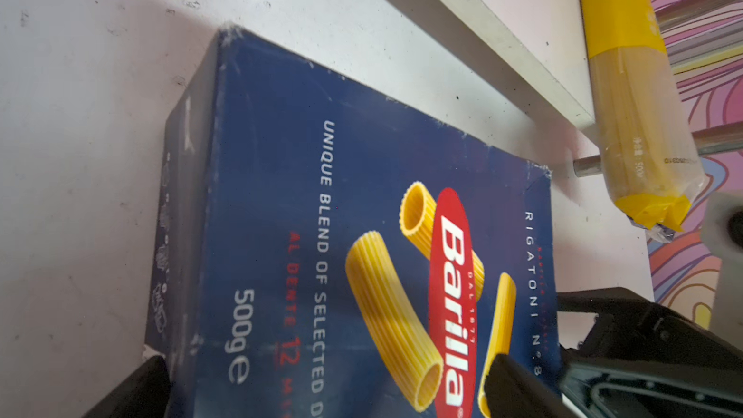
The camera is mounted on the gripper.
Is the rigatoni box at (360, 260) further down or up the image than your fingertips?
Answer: up
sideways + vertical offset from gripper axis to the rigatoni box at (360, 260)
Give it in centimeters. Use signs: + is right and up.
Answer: (+1.1, +2.7)
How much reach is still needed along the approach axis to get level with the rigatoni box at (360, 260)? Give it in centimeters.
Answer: 1.7
